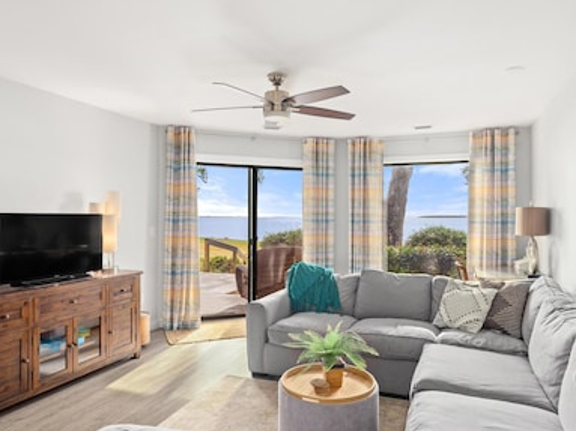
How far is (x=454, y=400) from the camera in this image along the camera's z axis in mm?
2266

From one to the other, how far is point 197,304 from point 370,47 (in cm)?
402

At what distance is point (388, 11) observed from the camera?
250 centimetres

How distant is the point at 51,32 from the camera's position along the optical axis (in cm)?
283

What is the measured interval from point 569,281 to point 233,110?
3.60 m

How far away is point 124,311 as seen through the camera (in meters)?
4.39

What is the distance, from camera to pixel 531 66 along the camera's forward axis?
341 centimetres

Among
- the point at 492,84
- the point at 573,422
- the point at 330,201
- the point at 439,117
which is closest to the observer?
the point at 573,422

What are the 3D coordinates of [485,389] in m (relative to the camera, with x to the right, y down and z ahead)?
(1.11, 0.98, 2.48)

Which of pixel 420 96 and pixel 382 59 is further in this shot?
pixel 420 96

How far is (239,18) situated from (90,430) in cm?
287

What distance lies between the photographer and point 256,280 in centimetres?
636

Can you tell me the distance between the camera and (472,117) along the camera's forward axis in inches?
201

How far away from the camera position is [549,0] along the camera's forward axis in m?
2.37

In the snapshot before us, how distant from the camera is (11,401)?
326 centimetres

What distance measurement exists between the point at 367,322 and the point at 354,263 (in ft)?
7.69

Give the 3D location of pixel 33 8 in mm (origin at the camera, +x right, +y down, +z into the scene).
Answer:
(-1445, -1179, 2503)

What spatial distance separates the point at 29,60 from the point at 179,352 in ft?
10.2

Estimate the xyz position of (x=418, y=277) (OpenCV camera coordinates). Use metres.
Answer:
(1.29, 0.61, 4.34)

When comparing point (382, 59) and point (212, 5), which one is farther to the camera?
point (382, 59)

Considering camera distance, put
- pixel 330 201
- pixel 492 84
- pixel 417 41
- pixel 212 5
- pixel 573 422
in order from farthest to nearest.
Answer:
pixel 330 201 → pixel 492 84 → pixel 417 41 → pixel 212 5 → pixel 573 422

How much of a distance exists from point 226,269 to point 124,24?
417 cm
